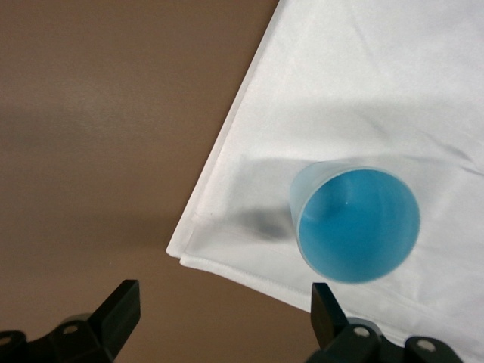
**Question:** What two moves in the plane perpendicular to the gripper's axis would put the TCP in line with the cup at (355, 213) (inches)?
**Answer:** 4.1 inches to the right and 1.2 inches up

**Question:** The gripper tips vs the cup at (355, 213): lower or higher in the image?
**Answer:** lower

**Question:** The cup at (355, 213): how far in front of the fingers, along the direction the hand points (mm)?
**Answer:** 83 millimeters

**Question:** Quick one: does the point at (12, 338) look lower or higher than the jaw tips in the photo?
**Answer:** lower

